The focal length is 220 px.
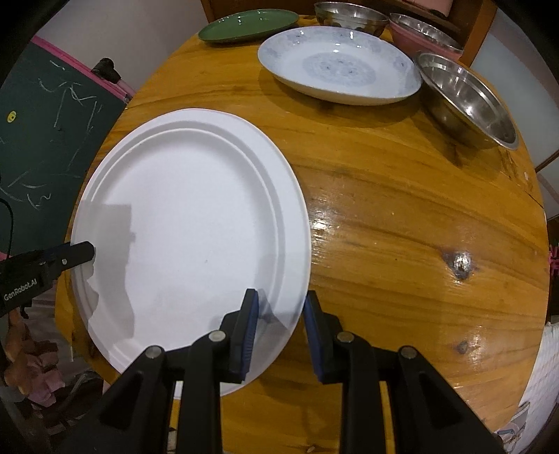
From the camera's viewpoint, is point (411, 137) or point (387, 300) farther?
point (411, 137)

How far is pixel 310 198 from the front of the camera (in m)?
0.150

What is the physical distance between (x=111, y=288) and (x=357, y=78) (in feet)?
1.044

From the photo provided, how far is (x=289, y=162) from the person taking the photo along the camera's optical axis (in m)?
0.158

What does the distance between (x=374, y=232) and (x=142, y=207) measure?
0.183 metres

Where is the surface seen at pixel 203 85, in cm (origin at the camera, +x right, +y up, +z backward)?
(-9.2, 18.7, -19.5)

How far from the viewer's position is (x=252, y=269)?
0.436ft

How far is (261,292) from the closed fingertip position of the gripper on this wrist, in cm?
1.5

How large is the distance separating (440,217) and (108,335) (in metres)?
0.294

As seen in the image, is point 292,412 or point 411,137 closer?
point 292,412

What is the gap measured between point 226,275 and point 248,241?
26 millimetres

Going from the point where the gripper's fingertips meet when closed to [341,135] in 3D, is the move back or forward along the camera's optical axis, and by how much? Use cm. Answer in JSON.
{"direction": "forward", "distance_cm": 3.1}

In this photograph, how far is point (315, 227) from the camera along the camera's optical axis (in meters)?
0.145

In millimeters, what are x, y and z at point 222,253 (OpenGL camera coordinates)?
(-39, -8, -138)

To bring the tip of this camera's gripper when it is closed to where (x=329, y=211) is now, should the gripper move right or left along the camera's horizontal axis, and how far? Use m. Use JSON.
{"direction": "right", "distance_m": 0.034}

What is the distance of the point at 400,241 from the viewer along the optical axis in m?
0.137

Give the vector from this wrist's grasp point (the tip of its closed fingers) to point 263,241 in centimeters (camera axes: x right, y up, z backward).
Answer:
(-1.1, 3.6, -0.2)

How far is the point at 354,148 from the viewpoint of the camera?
156mm

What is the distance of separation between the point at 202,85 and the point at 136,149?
12.1 centimetres

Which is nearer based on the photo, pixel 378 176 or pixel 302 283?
pixel 302 283

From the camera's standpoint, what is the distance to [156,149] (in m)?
0.149

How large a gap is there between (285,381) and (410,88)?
27.8 centimetres

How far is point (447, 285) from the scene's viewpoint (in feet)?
0.413

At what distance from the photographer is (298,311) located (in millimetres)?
111

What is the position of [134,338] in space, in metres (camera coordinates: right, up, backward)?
(-0.118, -0.079, -0.130)
